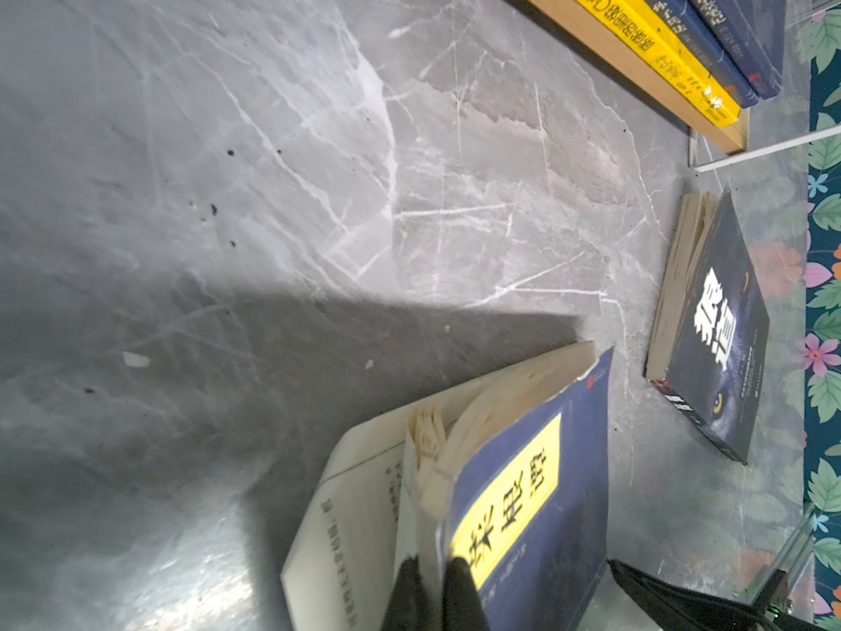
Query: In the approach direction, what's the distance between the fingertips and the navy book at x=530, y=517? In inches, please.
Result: 1.5
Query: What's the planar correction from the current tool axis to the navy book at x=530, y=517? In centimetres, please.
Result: 3.0 right, 2.5 down
